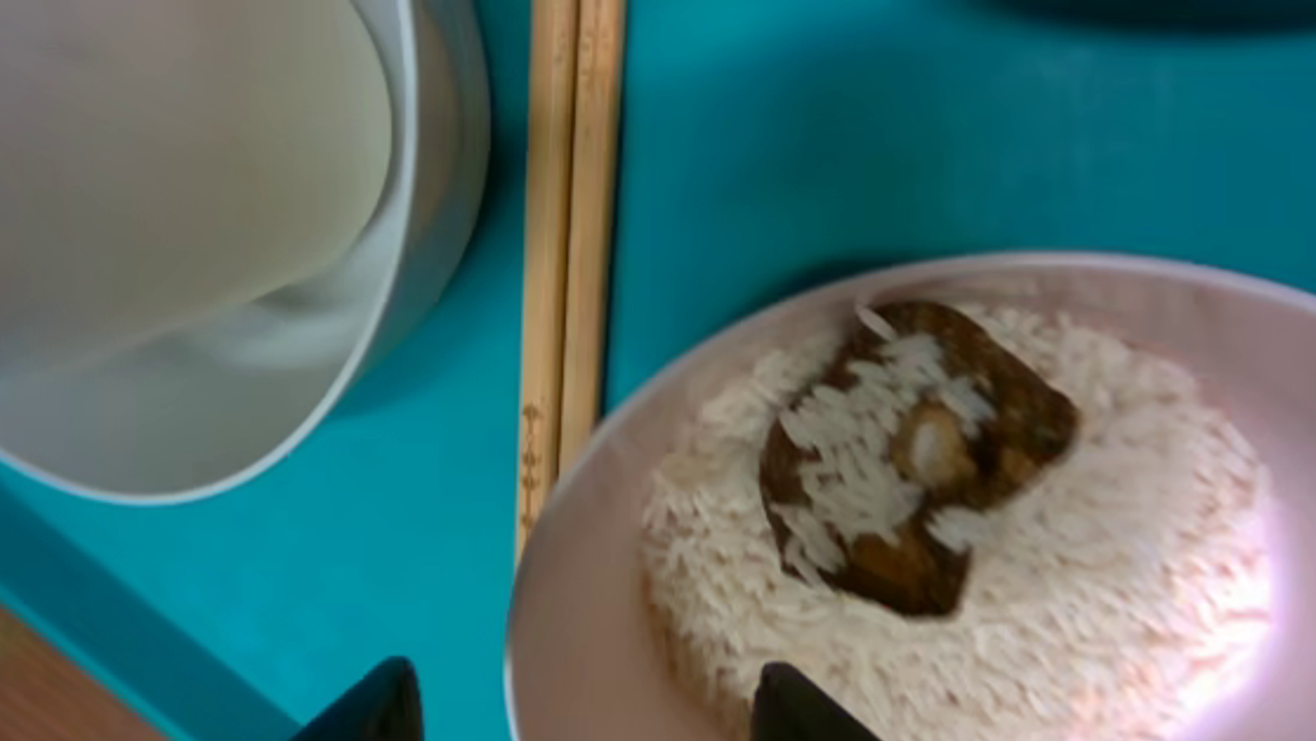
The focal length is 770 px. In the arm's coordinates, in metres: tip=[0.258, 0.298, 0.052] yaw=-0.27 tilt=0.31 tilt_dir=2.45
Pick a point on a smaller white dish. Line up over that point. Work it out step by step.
Smaller white dish: at (602, 638)
Spot straight below the gripper: (638, 582)
Error right in the picture ~ -0.004 m
Error up in the picture ~ -0.006 m
Picture right, in the arm's axes = (cos(yaw), sin(yaw)) = (cos(-0.27), sin(-0.27)) = (0.964, -0.267)
Picture up, in the arm's axes = (-sin(yaw), cos(yaw)) = (0.267, 0.964)
Move = error right * picture right + error up * picture up = -0.004 * (0.964, -0.267) + (-0.006) * (0.267, 0.964) = (-0.005, -0.005) m
Target = tip + move = (0.258, 0.298) + (-0.005, -0.005) = (0.253, 0.293) m
Distance to move = sqrt((-0.005)**2 + (-0.005)**2) = 0.007 m
Lined up already (within 0.02 m)? 0.007 < 0.02, so yes
